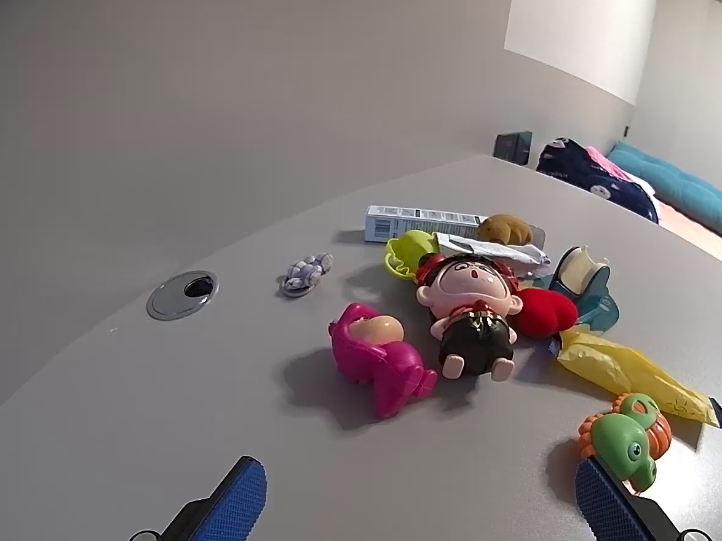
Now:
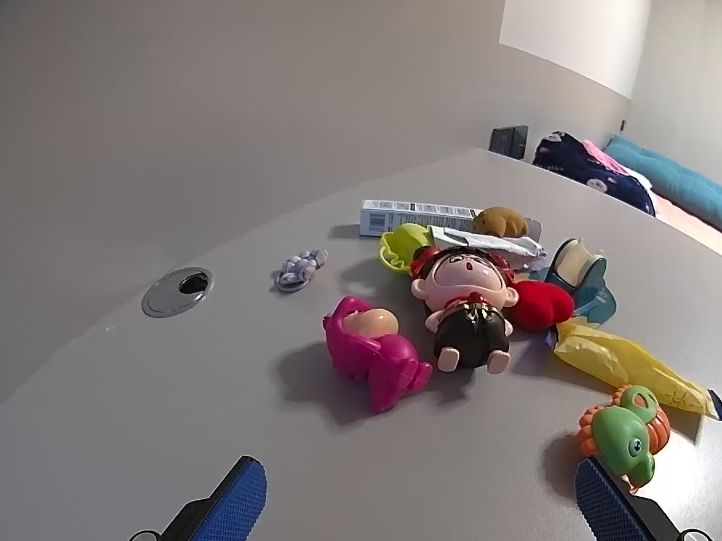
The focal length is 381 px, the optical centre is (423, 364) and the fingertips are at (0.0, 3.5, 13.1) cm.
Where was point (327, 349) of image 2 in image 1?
[332, 355]
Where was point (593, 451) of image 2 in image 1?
[593, 455]
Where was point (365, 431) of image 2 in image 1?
[369, 437]
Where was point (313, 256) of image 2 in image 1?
[319, 261]
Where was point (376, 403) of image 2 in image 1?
[381, 409]
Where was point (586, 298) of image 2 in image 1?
[589, 306]
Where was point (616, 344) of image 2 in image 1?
[618, 352]
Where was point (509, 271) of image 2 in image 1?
[513, 279]
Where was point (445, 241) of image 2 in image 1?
[450, 248]
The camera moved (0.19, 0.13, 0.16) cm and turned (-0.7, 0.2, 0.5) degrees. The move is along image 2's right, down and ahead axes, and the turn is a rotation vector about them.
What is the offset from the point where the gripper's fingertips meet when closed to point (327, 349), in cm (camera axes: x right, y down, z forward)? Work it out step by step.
In image 1: (332, 355)
Lens distortion: small
With the camera's turn undone = (332, 355) rotated by (0.7, -0.2, -0.5) degrees = (330, 351)
Parallax in x = 330 - 327 = 3 px, too small to triangulate
Depth: about 20.7 cm
Right of the camera: about -5.4 cm
Down from the camera: about -0.8 cm
Offset = (right, down, depth) - fingertips = (-5.4, -0.8, 20.7) - (0.0, 3.5, 13.1) = (-5.4, -4.3, 7.6) cm
If I closed now, would that point be between the fingertips? no
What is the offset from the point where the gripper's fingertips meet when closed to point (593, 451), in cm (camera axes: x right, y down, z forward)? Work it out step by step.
In image 1: (593, 455)
Lens distortion: too large to triangulate
Depth: about 17.9 cm
Right of the camera: about 8.7 cm
Down from the camera: about 4.5 cm
Offset = (right, down, depth) - fingertips = (8.7, 4.5, 17.9) - (0.0, 3.5, 13.1) = (8.7, 1.0, 4.8) cm
If I closed now, would that point be between the fingertips? no
